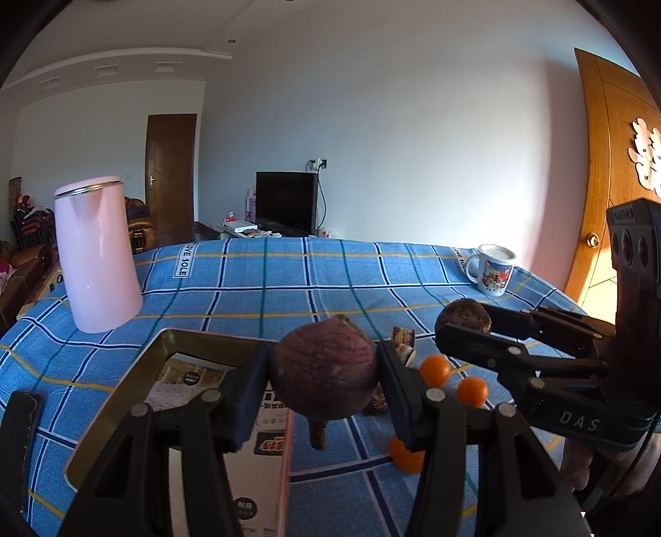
[request] Is the pink tin box located at (x=165, y=351) more distant from the camera than 41 centimetres? Answer in JSON.
[reply] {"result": false}
[request] which one closer to camera, pixel (x=266, y=305) or pixel (x=221, y=257)? Answer in JSON.
[reply] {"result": "pixel (x=266, y=305)"}
[request] Camera-to-purple sweet potato located at (x=324, y=372) range? Answer in centimetres. Answer in JSON.
[reply] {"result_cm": 9.2}
